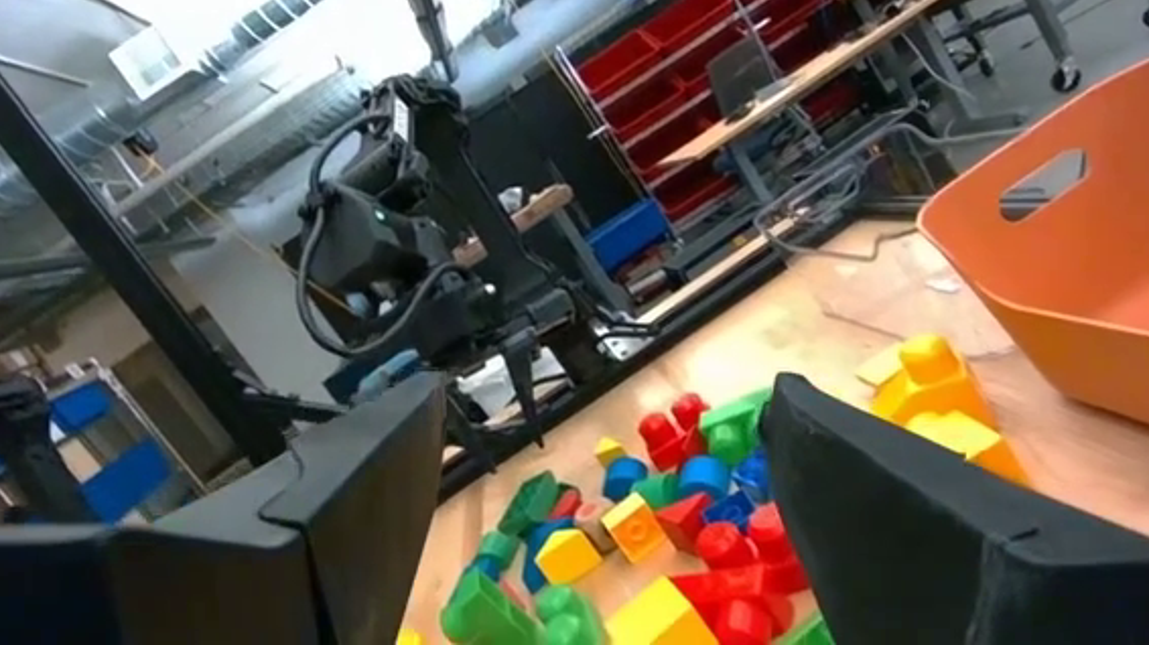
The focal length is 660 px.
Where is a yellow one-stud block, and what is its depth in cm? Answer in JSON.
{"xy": [569, 556], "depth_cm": 47.2}
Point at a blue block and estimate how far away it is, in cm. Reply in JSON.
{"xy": [703, 475], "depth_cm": 45.9}
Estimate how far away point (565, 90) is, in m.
4.12
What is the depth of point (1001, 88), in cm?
337.3
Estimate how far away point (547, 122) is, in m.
4.12
